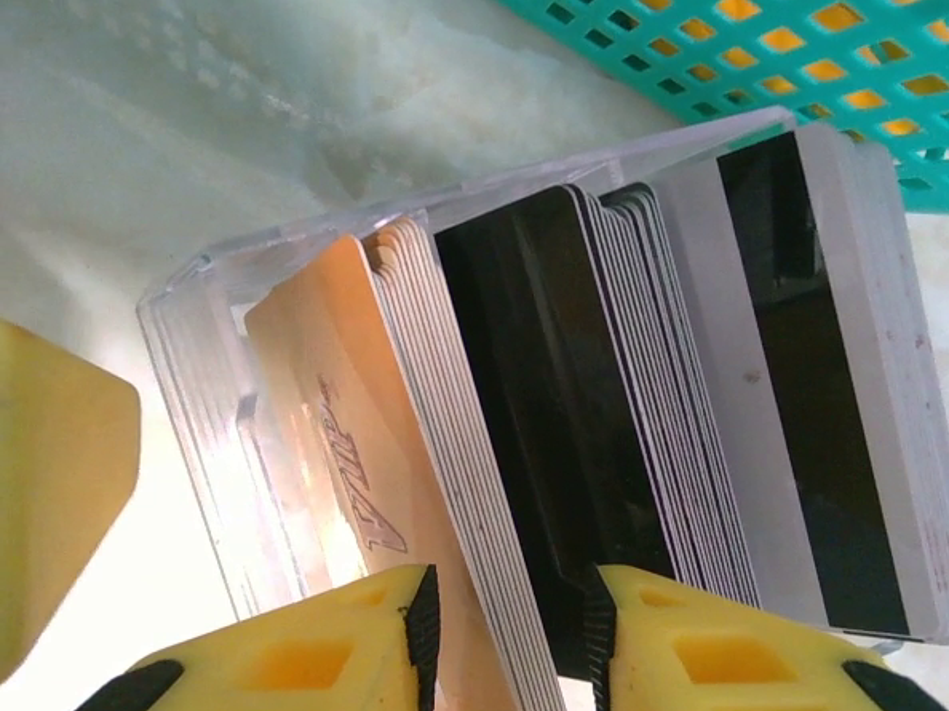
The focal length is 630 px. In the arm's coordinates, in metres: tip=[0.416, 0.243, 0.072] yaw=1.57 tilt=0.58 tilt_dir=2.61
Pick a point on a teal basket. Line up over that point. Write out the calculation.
Teal basket: at (829, 50)
Going straight down, the gripper lands at: (515, 595)
Offset right in the image ~ 0.057 m
Offset up in the image ~ 0.091 m
Image right, in the arm's axes = (cos(yaw), sin(yaw)) = (cos(1.57), sin(1.57)) = (0.001, 1.000)
Image up, in the arm's axes = (-sin(yaw), cos(yaw)) = (-1.000, 0.001)
Move = offset right * image right + offset up * image up = 0.057 * (0.001, 1.000) + 0.091 * (-1.000, 0.001) = (-0.091, 0.057) m
Goal = tip + move = (0.416, 0.243) + (-0.091, 0.057) = (0.325, 0.300) m
Distance to move = sqrt((-0.091)**2 + 0.057**2) = 0.107 m
Already lined up (within 0.02 m)? 0.107 >= 0.02, so no
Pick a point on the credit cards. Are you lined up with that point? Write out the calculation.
Credit cards: at (543, 433)
Going straight down, the gripper lands at: (515, 595)
Offset right in the image ~ 0.005 m
Offset up in the image ~ 0.024 m
Image right, in the arm's axes = (cos(yaw), sin(yaw)) = (cos(1.57), sin(1.57)) = (0.001, 1.000)
Image up, in the arm's axes = (-sin(yaw), cos(yaw)) = (-1.000, 0.001)
Move = offset right * image right + offset up * image up = 0.005 * (0.001, 1.000) + 0.024 * (-1.000, 0.001) = (-0.024, 0.005) m
Goal = tip + move = (0.416, 0.243) + (-0.024, 0.005) = (0.392, 0.248) m
Distance to move = sqrt((-0.024)**2 + 0.005**2) = 0.025 m
Lined up (within 0.02 m)? 0.025 >= 0.02, so no
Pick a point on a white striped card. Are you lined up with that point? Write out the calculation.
White striped card: at (813, 385)
Going straight down, the gripper lands at: (515, 595)
Offset right in the image ~ 0.048 m
Offset up in the image ~ 0.031 m
Image right, in the arm's axes = (cos(yaw), sin(yaw)) = (cos(1.57), sin(1.57)) = (0.001, 1.000)
Image up, in the arm's axes = (-sin(yaw), cos(yaw)) = (-1.000, 0.001)
Move = offset right * image right + offset up * image up = 0.048 * (0.001, 1.000) + 0.031 * (-1.000, 0.001) = (-0.031, 0.048) m
Goal = tip + move = (0.416, 0.243) + (-0.031, 0.048) = (0.385, 0.291) m
Distance to move = sqrt((-0.031)**2 + 0.048**2) = 0.057 m
Lined up (within 0.02 m)? 0.057 >= 0.02, so no
